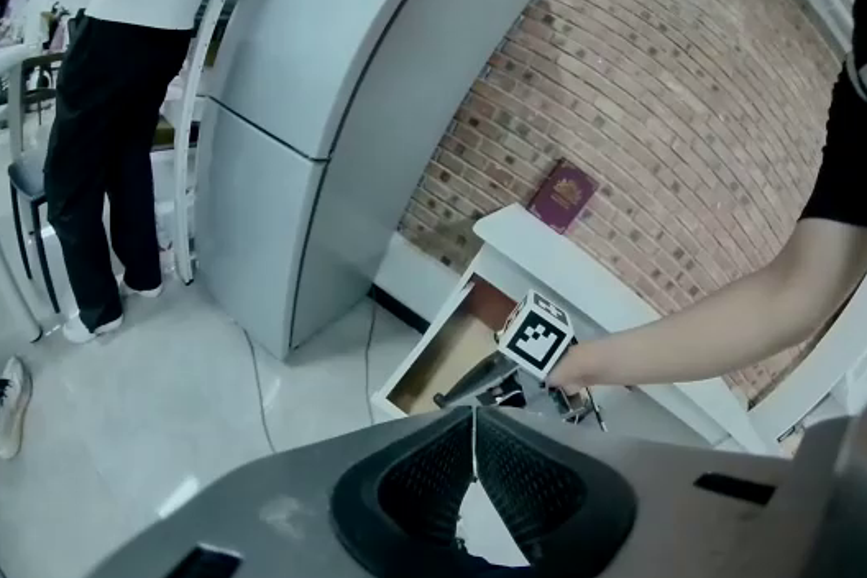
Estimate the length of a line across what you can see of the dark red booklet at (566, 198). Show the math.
Real size: about 17.2 cm
Opposite edges: (542, 180), (582, 210)
Size in pixels = sqrt((582 - 542)^2 + (210 - 180)^2) = 50 px
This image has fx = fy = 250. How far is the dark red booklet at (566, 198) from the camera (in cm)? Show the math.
Depth = focal length * real size / size in pixels = 250 * 17.2 / 50 = 86.0 cm
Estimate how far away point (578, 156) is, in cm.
78.4
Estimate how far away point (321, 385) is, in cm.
74.6
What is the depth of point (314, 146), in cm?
37.0
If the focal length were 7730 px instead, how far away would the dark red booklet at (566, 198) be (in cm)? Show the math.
Depth = focal length * real size / size in pixels = 7730 * 17.2 / 50 = 2659.1 cm
